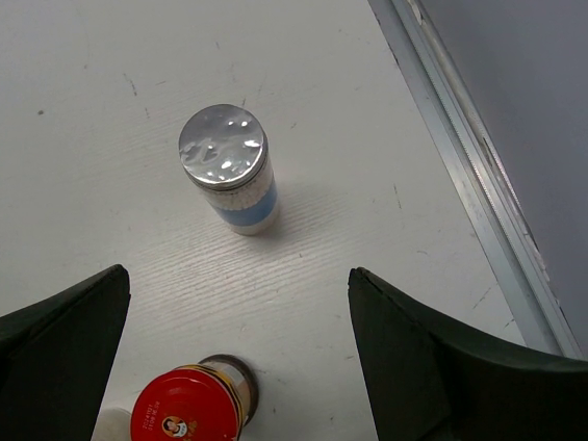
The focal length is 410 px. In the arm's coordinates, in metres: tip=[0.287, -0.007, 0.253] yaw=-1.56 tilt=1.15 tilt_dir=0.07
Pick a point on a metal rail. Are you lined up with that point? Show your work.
Metal rail: pixel (462, 152)
Going straight down, the gripper lands at: (283, 313)
Offset right in the image ≈ 0.183 m
Offset up in the image ≈ 0.160 m
Image right, in the arm's axes = (cos(yaw), sin(yaw)) = (cos(-1.56), sin(-1.56)) = (0.011, -1.000)
Image up, in the arm's axes = (-sin(yaw), cos(yaw)) = (1.000, 0.011)
Move = offset right · image right + offset up · image up = 0.183 · (0.011, -1.000) + 0.160 · (1.000, 0.011) = (0.162, -0.181) m
New position = tip + move = (0.287, -0.007) + (0.162, -0.181) = (0.449, -0.188) m
Distance to move = √(0.162² + (-0.181)²) = 0.243 m
Lined up (within 0.02 m)? 0.243 ≥ 0.02, so no
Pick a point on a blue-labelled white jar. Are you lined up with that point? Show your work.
Blue-labelled white jar: pixel (229, 178)
Going straight down, the gripper lands at: (283, 313)
Offset right in the image ≈ -0.023 m
Offset up in the image ≈ 0.075 m
Image right, in the arm's axes = (cos(yaw), sin(yaw)) = (cos(-1.56), sin(-1.56)) = (0.011, -1.000)
Image up, in the arm's axes = (-sin(yaw), cos(yaw)) = (1.000, 0.011)
Move = offset right · image right + offset up · image up = -0.023 · (0.011, -1.000) + 0.075 · (1.000, 0.011) = (0.075, 0.024) m
New position = tip + move = (0.287, -0.007) + (0.075, 0.024) = (0.362, 0.017) m
Distance to move = √(0.075² + 0.024²) = 0.079 m
Lined up (within 0.02 m)? 0.079 ≥ 0.02, so no
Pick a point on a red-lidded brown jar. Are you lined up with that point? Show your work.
Red-lidded brown jar: pixel (185, 422)
Going straight down, the gripper lands at: (283, 313)
Offset right in the image ≈ -0.050 m
Offset up in the image ≈ -0.071 m
Image right, in the arm's axes = (cos(yaw), sin(yaw)) = (cos(-1.56), sin(-1.56)) = (0.011, -1.000)
Image up, in the arm's axes = (-sin(yaw), cos(yaw)) = (1.000, 0.011)
Move = offset right · image right + offset up · image up = -0.050 · (0.011, -1.000) + (-0.071) · (1.000, 0.011) = (-0.072, 0.049) m
New position = tip + move = (0.287, -0.007) + (-0.072, 0.049) = (0.215, 0.042) m
Distance to move = √((-0.072)² + 0.049²) = 0.087 m
Lined up (within 0.02 m)? 0.087 ≥ 0.02, so no
